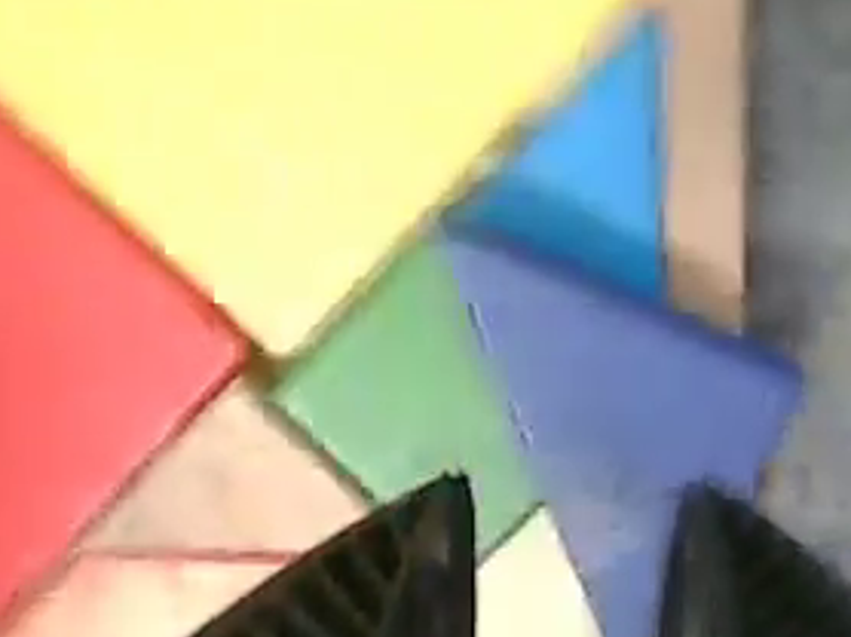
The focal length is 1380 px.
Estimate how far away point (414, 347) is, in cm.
17.3
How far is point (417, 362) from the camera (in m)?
0.173
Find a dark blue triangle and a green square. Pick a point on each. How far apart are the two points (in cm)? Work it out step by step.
Dark blue triangle: at (641, 402), depth ≈ 16.4 cm
Green square: at (390, 387), depth ≈ 17.5 cm
Gap across the image ≈ 3.1 cm
Depth gap = 17.5 - 16.4 = 1.1 cm
Distance = √(gap across the image² + depth gap²) = √(3.1² + 1.1²) = 3.3 cm
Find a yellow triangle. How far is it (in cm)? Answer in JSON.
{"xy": [273, 120], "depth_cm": 16.8}
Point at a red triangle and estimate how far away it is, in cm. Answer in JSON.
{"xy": [56, 350], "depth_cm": 17.8}
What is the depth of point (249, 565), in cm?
18.2
